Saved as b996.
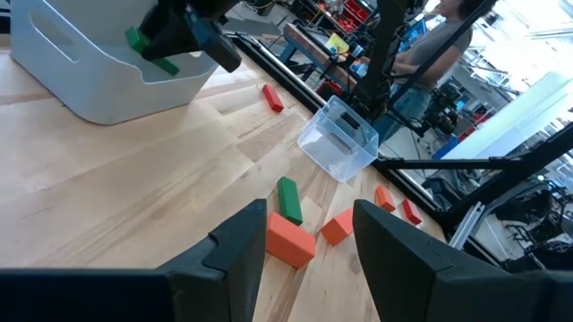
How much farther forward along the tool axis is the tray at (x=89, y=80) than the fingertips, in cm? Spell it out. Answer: seventeen centimetres
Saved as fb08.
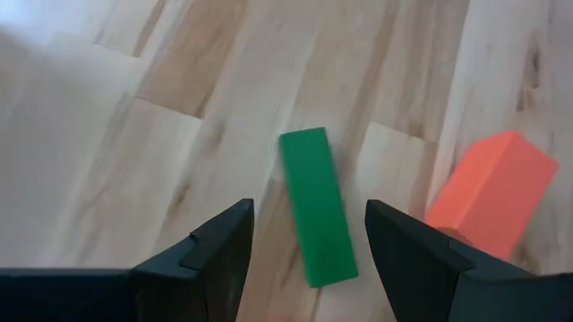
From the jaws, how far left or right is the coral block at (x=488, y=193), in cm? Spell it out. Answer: eight centimetres to the right
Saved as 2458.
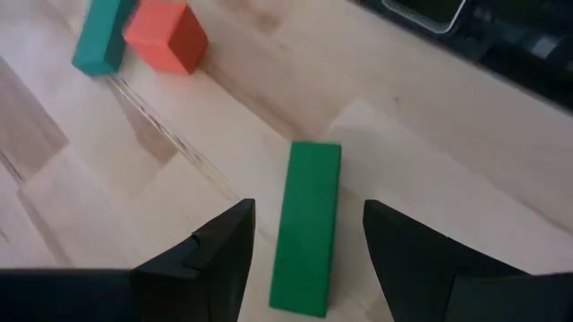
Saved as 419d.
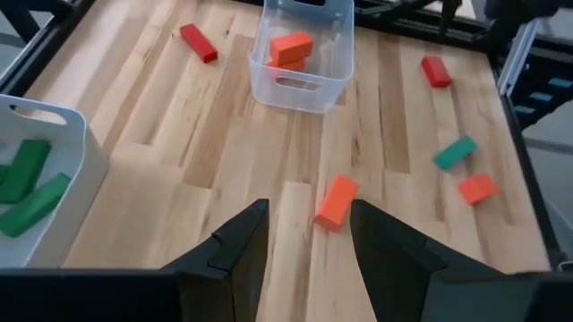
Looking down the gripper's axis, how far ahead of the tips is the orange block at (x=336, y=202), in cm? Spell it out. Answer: twenty-one centimetres
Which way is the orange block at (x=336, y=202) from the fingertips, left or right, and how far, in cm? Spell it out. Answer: five centimetres to the right
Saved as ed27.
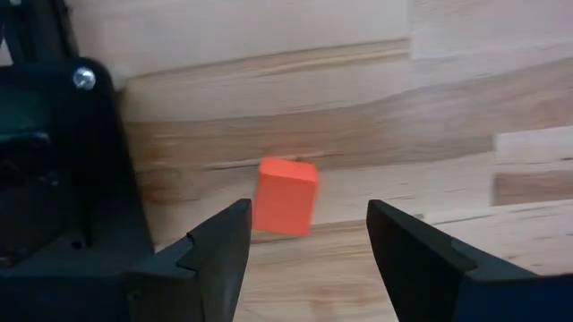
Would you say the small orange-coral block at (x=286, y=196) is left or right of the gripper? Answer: left
